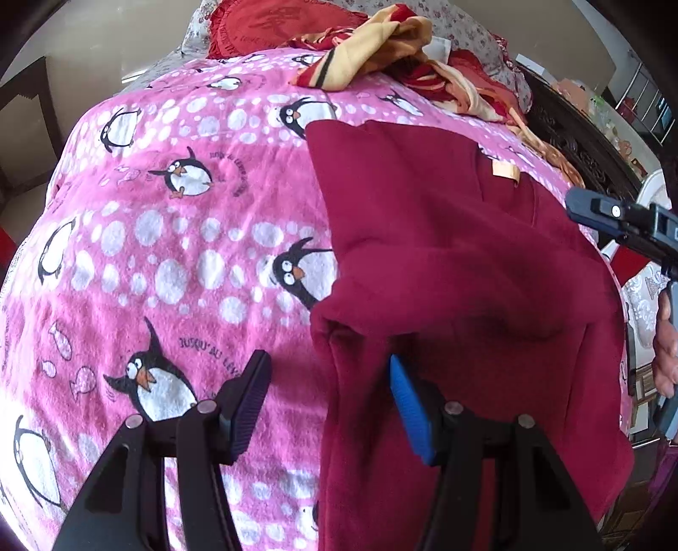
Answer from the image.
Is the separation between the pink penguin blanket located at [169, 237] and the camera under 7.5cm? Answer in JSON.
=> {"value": false}
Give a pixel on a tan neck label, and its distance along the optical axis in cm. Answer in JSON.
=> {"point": [501, 169], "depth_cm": 20.2}
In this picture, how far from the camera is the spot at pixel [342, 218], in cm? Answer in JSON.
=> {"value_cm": 13.9}
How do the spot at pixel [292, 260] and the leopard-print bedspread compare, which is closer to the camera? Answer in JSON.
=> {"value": null}
